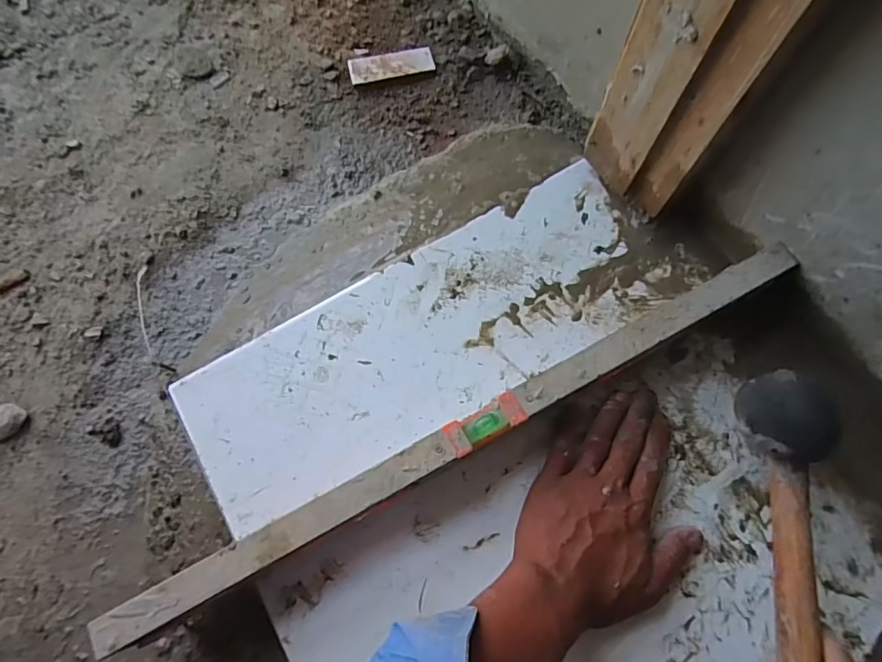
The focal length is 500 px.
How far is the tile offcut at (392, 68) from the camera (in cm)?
60.1
